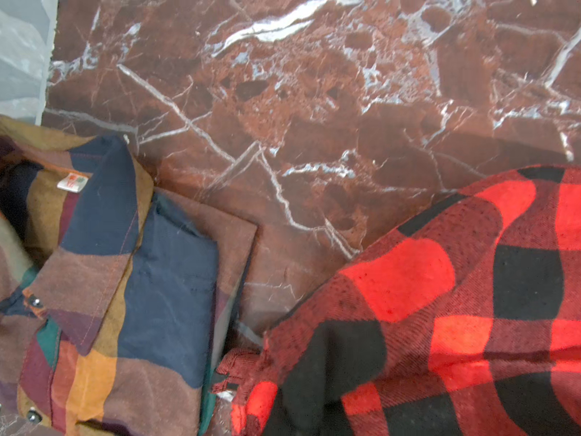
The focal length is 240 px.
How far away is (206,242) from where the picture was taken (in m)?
0.17

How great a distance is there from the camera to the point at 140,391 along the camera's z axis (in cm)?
19.7

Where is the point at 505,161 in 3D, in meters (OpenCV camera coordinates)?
(0.146, -0.036, 0.154)

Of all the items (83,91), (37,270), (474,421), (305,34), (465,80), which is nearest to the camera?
(474,421)

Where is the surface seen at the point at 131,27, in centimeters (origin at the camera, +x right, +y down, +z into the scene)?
(-14.0, -15.9, 23.0)

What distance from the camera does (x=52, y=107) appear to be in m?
0.25

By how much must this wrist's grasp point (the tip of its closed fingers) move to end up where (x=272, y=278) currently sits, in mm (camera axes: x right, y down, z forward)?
(-21, -6, 102)

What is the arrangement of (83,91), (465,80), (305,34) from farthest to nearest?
(83,91)
(305,34)
(465,80)

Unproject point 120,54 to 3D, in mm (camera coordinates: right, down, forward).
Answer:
(-151, -138, 233)

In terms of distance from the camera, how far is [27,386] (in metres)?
0.22

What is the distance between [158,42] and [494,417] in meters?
0.36

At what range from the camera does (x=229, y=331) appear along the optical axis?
0.20 metres

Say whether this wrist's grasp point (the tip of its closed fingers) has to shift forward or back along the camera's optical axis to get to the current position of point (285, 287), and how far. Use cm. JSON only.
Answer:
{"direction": "forward", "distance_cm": 10.0}

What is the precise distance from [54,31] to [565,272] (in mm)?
452

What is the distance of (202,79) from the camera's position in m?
0.21

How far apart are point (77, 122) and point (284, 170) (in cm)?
20.6

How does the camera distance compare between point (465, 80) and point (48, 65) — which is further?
point (48, 65)

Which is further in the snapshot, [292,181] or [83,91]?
[83,91]

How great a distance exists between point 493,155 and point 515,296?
0.09 meters

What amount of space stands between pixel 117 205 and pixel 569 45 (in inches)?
12.72

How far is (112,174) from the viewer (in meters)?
0.18

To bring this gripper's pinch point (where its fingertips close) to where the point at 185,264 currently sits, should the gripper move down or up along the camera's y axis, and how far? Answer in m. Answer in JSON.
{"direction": "up", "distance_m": 0.021}

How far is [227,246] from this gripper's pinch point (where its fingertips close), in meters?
0.11

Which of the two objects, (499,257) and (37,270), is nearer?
(499,257)

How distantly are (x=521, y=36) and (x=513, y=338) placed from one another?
0.605ft

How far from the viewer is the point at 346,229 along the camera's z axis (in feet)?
0.59

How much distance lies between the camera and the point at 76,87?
9.66 inches
